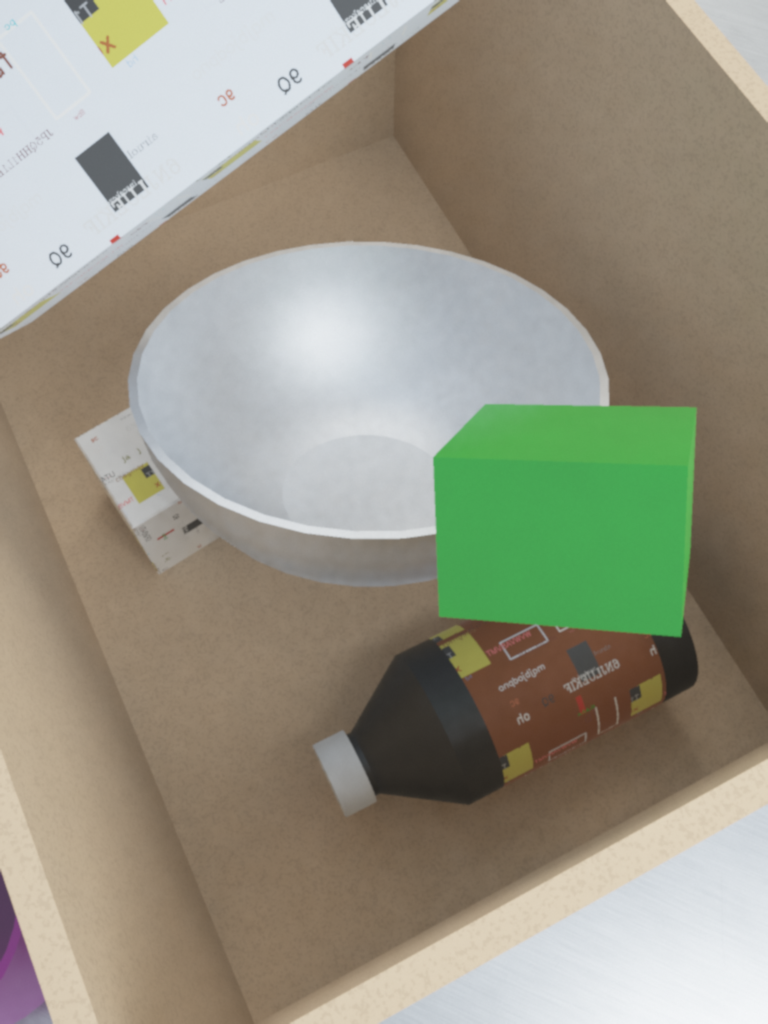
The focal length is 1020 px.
**the camera and the bottle seen at [497, 707] less than 80 cm apart?**
Yes

**Please estimate how far pixel [328, 968] lies from the bottle seen at [497, 707]. Reply in plain English.**
~12.6 cm

**What is the depth value of the bowl seen at [343, 396]? Reply in plain English.**
42.9 cm, roughly.

**What depth does the camera see the block seen at [567, 516] at? Reply in plain English.**
It's roughly 23.8 cm from the lens.

**Could you estimate how far pixel [456, 302] is from the camera? Reply in plain English.**
Maybe 41.7 cm.

**Depth of pixel [229, 914] from the viewer? Reply in plain English.**
About 40.4 cm from the camera.

**Which is more close to camera, pixel [427, 675] or pixel [696, 690]? Reply in plain English.**
Pixel [427, 675] is closest.

